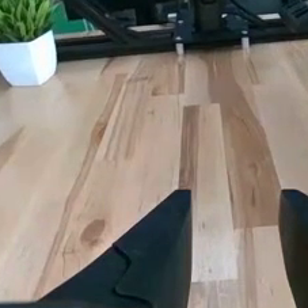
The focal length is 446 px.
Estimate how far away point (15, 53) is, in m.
0.613
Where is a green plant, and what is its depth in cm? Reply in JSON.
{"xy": [18, 2], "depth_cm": 58.3}
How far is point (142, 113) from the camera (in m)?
0.535
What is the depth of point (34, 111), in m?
0.567
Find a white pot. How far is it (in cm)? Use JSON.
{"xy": [24, 59], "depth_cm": 61.8}
